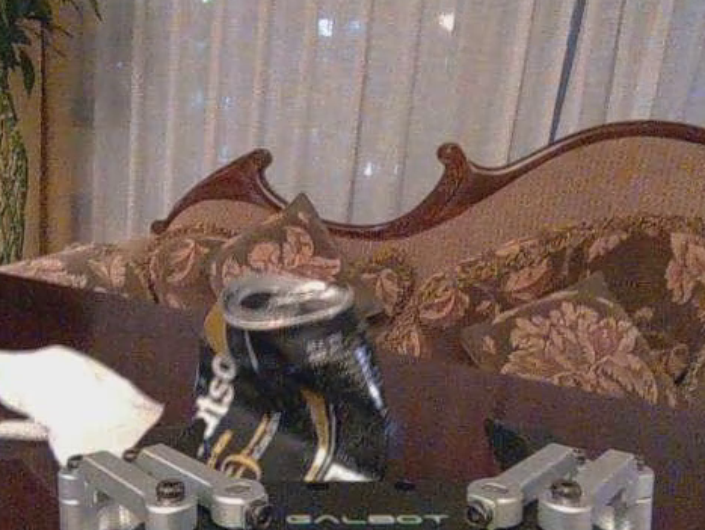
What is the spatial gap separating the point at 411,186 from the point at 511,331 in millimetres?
1128

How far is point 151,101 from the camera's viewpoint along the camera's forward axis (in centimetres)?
250.5

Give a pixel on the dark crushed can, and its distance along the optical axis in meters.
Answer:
(287, 382), 0.219 meters

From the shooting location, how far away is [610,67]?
212.8 cm

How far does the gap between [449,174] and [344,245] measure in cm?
35.6

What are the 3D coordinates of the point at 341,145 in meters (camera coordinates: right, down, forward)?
(-0.043, -0.467, 2.347)

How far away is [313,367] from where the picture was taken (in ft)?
0.69

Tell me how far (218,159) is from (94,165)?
610 millimetres

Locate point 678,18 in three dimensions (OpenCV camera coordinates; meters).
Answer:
(1.078, -0.814, 2.049)

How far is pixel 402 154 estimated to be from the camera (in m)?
2.30

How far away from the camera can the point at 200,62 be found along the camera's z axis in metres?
2.42

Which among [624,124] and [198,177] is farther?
[198,177]

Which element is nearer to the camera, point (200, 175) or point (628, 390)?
point (628, 390)

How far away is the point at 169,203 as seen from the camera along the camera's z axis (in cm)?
256.3

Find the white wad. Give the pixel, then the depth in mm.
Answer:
(70, 400), 275 mm

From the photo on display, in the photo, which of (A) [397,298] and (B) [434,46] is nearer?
(A) [397,298]

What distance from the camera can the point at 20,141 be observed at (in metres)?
1.96

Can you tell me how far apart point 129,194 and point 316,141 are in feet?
2.95

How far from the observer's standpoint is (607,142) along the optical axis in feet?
5.14
